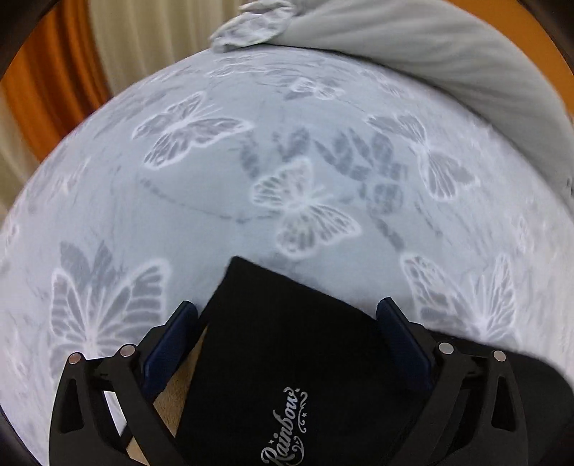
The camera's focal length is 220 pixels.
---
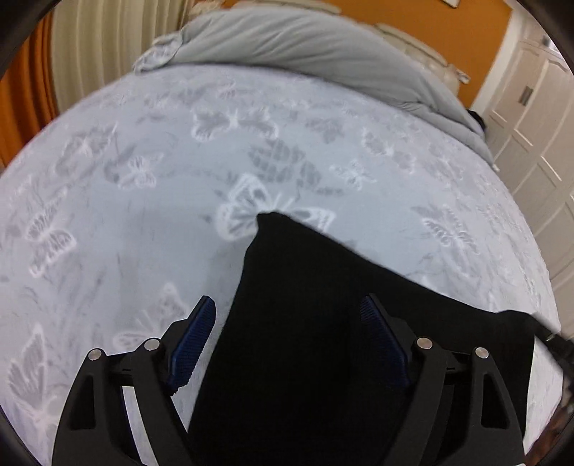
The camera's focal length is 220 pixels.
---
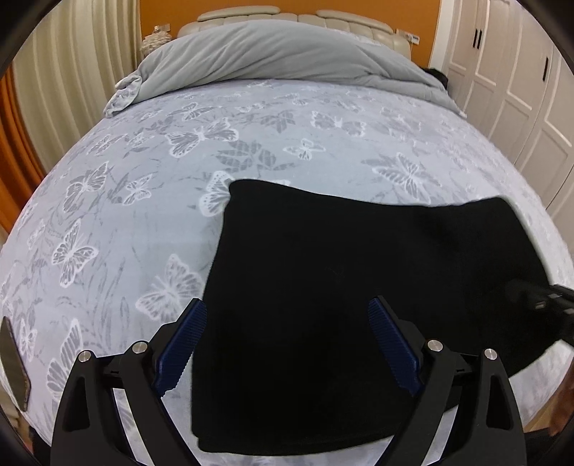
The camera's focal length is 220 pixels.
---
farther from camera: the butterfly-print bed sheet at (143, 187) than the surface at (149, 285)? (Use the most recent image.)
yes
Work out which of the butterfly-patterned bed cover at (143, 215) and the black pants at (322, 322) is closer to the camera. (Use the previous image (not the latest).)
black pants
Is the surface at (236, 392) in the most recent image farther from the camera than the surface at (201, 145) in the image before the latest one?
no
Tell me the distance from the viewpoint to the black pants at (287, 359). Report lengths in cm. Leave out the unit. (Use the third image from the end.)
8.3
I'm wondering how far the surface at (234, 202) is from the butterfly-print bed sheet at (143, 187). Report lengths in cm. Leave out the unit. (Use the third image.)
18.5
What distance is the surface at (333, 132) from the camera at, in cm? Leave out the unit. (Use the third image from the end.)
15.7
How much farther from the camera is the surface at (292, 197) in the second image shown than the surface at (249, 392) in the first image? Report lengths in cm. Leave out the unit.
16.3
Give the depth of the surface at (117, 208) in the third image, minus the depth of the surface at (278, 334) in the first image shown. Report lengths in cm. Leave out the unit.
16.6
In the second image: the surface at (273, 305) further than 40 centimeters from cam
no
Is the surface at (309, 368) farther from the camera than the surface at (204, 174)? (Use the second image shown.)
no
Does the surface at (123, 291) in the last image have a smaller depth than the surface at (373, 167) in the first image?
no
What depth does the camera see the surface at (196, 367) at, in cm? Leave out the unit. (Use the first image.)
7.7
